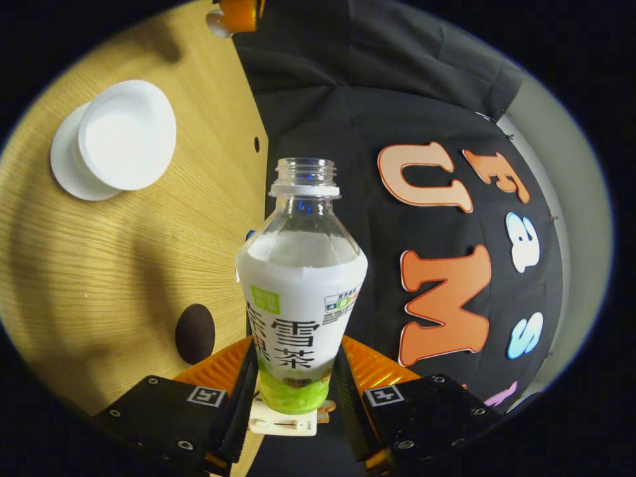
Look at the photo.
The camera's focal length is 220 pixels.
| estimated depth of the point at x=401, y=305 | 0.486 m |
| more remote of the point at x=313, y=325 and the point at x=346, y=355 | The point at x=346, y=355 |
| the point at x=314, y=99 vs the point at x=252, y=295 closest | The point at x=252, y=295 |
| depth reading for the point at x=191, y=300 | 0.239 m |
